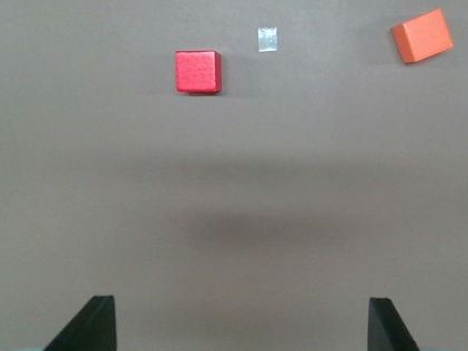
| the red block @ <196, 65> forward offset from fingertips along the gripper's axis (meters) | 0.370 |
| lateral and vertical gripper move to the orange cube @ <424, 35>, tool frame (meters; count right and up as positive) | 0.193, 0.162 |
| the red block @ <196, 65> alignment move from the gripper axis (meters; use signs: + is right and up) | -0.080, 0.127 |
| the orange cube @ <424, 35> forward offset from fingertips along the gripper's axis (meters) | 0.364 |
